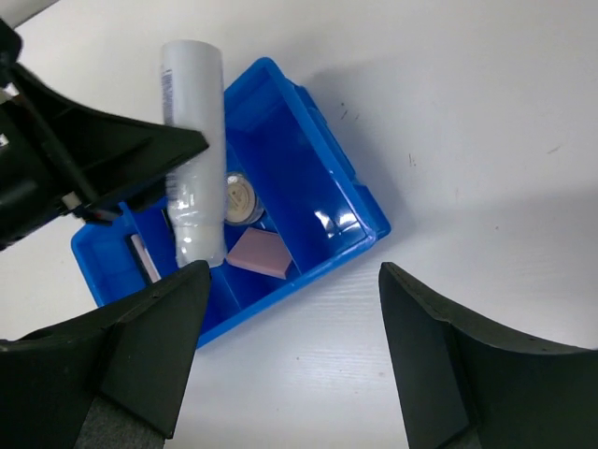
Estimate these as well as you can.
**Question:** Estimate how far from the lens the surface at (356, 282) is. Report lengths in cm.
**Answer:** 39.6 centimetres

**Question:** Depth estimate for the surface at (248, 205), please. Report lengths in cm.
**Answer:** 40.9 centimetres

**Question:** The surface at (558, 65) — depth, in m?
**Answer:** 0.311 metres

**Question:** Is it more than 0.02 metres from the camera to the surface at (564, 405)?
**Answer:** yes

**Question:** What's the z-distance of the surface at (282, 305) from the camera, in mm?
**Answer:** 435 millimetres

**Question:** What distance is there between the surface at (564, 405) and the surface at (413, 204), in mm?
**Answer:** 331 millimetres

